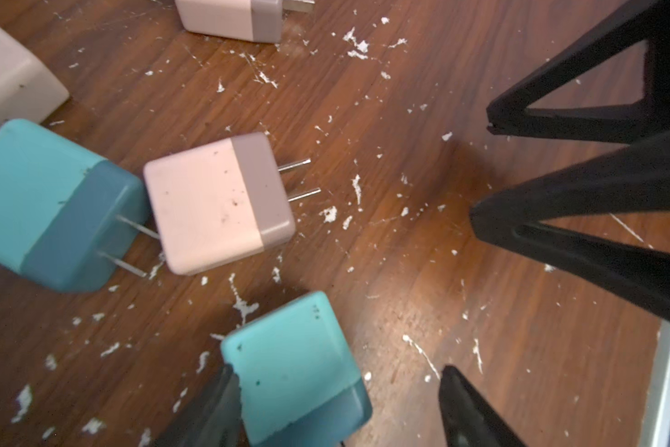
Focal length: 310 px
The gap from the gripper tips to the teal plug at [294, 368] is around 1.6 cm.
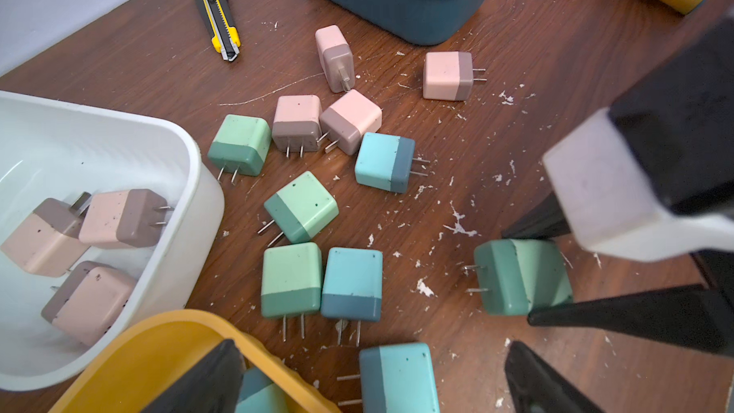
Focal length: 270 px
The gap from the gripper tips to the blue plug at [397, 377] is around 8.9 cm.
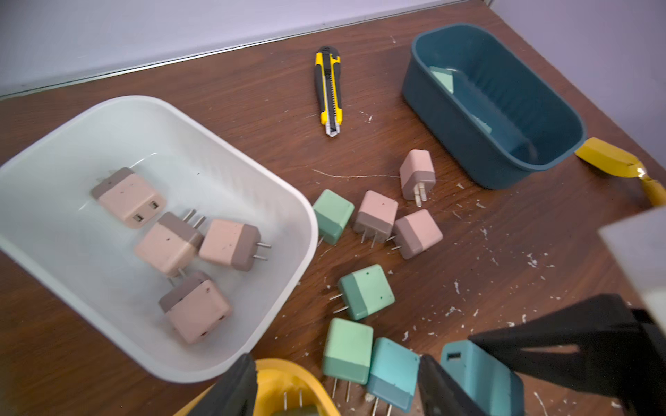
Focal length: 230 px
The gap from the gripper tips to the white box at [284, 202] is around 16.2 cm.
